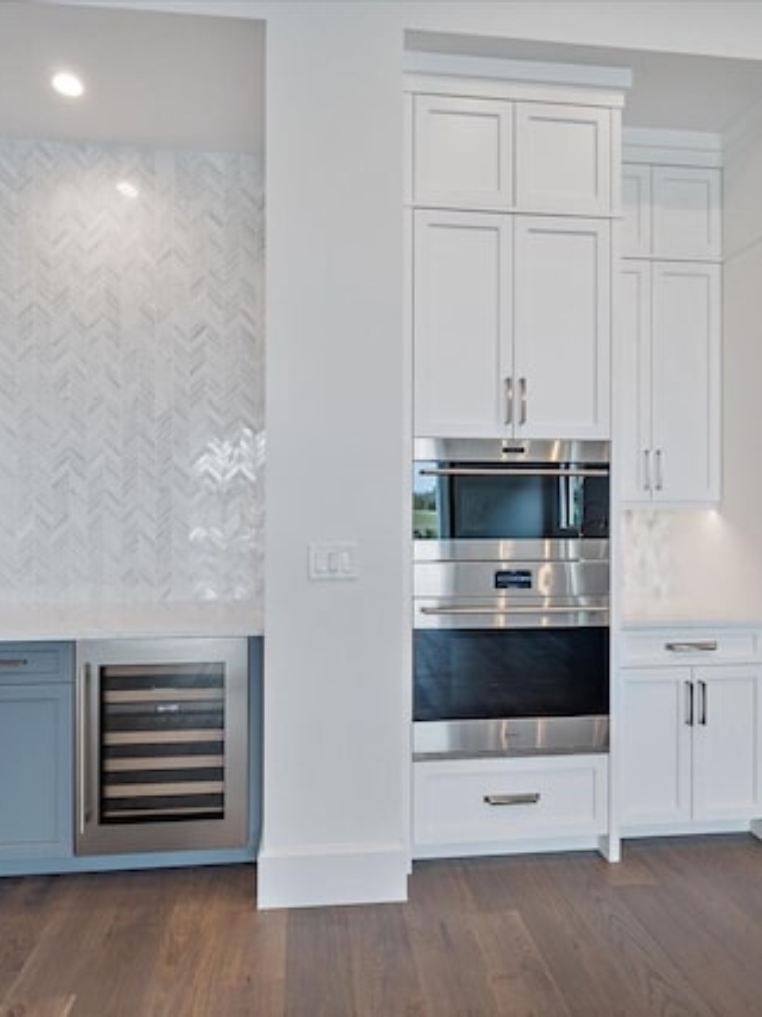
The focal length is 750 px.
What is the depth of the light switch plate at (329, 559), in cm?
253.1
